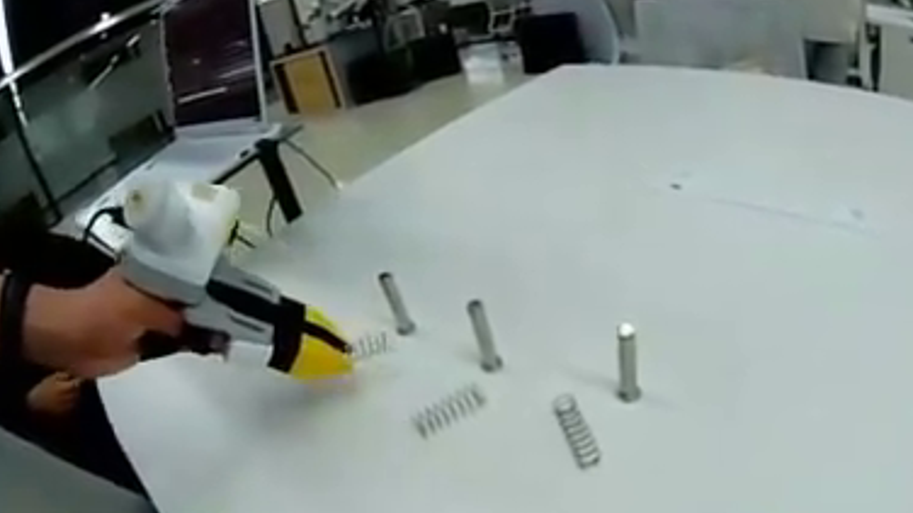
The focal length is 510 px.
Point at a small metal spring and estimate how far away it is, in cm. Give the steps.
Position in the image: (467, 402)
Edge pixels: (416, 428), (482, 392)
Apparent size = sqrt((482 - 416)^2 + (428 - 392)^2) = 75 px
Actual size: about 5.4 cm
Distance = focal length * actual size / apparent size = 510 * 5.4 / 75 = 36.7 cm
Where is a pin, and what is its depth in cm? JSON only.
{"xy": [384, 280], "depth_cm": 41.1}
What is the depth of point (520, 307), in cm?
43.7
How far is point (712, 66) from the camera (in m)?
1.111
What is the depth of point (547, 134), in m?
0.767
